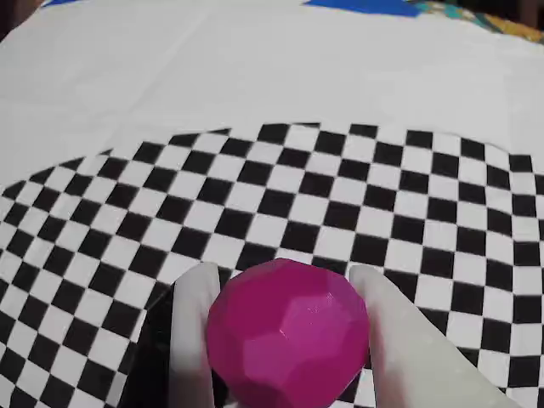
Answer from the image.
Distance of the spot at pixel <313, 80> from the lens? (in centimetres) Maybe 35.9 centimetres.
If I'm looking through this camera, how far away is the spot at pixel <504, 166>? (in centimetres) 30.4 centimetres or so.
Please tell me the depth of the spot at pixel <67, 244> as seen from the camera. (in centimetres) Estimated at 26.0 centimetres.
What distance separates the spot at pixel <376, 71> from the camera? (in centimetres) Maybe 36.8 centimetres.
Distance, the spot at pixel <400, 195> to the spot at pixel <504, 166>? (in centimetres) I'd say 8.7 centimetres.
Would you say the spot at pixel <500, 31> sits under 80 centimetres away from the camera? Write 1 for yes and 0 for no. 1
